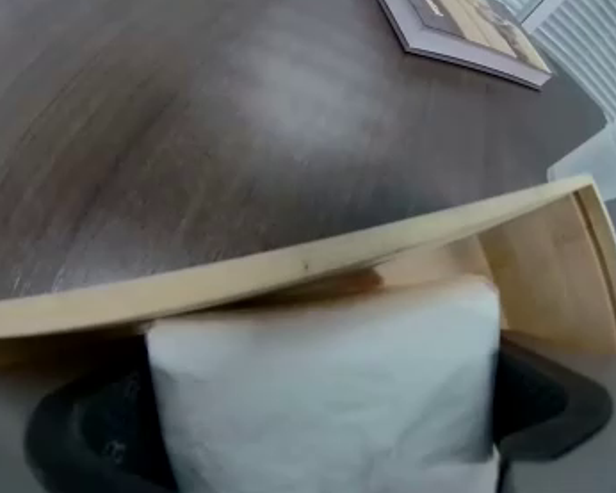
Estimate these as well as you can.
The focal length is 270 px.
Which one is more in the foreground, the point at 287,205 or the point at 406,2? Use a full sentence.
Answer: Of the point at 287,205 and the point at 406,2, the shallower in depth is the point at 287,205.
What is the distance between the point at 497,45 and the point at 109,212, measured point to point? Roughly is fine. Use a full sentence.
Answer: Measured point to point, the point at 497,45 and the point at 109,212 are 343 millimeters apart.
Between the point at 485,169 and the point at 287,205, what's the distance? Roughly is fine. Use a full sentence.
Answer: In the real scene, the point at 485,169 and the point at 287,205 are separated by 157 millimeters, point to point.
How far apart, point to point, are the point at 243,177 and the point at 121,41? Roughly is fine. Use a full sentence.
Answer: Between the point at 243,177 and the point at 121,41, the distance is 137 millimeters.
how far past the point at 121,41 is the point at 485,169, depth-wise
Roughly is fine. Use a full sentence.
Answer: Taking the point at 121,41 as the reference, the point at 485,169 is farther away by 43 millimeters.
